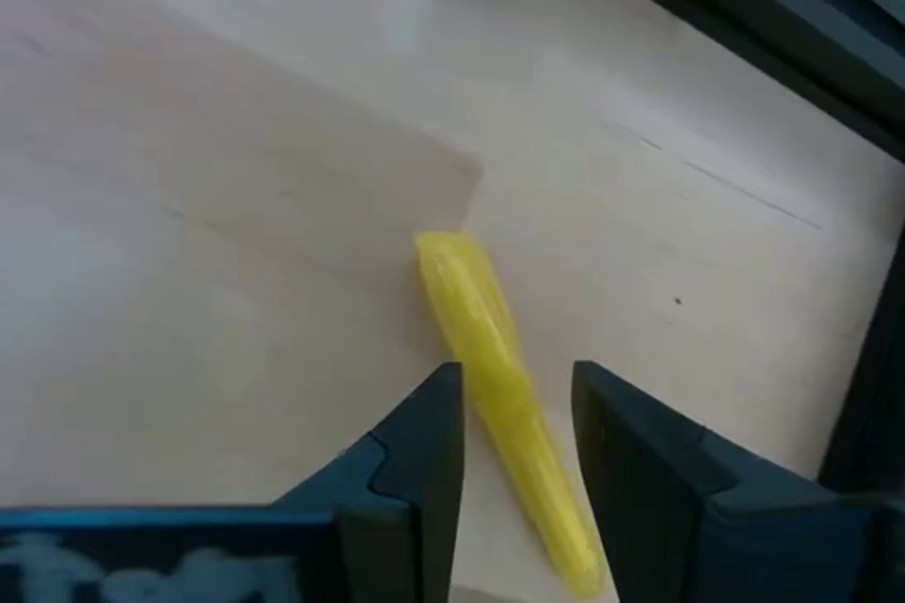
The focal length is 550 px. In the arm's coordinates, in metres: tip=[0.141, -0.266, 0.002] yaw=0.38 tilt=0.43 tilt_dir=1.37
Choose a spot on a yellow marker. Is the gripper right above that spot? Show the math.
Yellow marker: pixel (466, 298)
Going straight down, the gripper lands at: (502, 376)
Error right in the image ≈ -0.009 m
Error up in the image ≈ 0.019 m
Image right, in the arm's axes = (cos(yaw), sin(yaw)) = (cos(0.38), sin(0.38)) = (0.929, 0.371)
Image up, in the arm's axes = (-sin(yaw), cos(yaw)) = (-0.371, 0.929)
Move = error right × image right + error up × image up = -0.009 × (0.929, 0.371) + 0.019 × (-0.371, 0.929) = (-0.015, 0.014) m
New position = tip + move = (0.141, -0.266) + (-0.015, 0.014) = (0.126, -0.252) m
Length of the move = √((-0.015)² + 0.014²) = 0.021 m
Lined up (within 0.02 m)? 0.021 ≥ 0.02, so no
